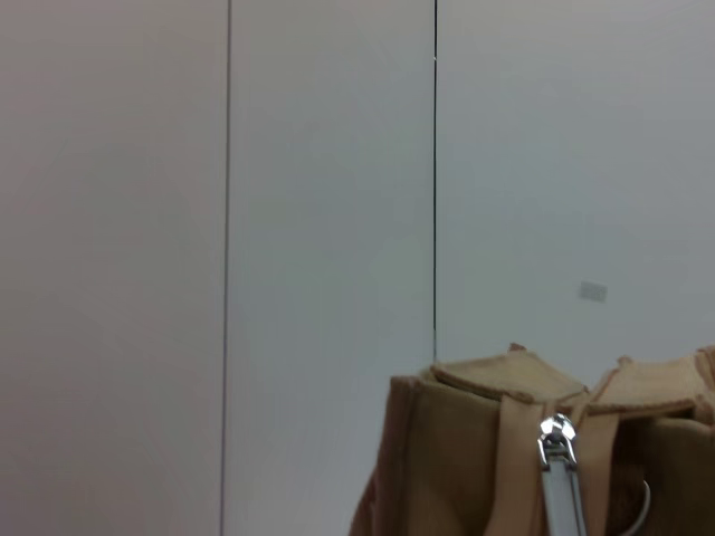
What's the straight distance from the spot at column 537, row 233 over to the small rectangular plate at column 594, row 292 in m? No need to be exact. 0.10
The small rectangular plate at column 594, row 292 is how far from the camera in m? No need to be exact. 0.82
Camera distance of the spot at column 171, row 34 in m? No need to be exact. 0.52
What's the distance from my viewpoint to the spot at column 106, row 240 in m? No need to be exact. 0.46
Need depth of the spot at column 639, row 235 from the camera. [m] No need to be exact. 0.80
What's the z-distance of the spot at column 537, row 233 from the camera in m? No need to be exact. 0.85
What's the camera's distance to the spot at column 91, row 269 in m? No need to be exact. 0.44
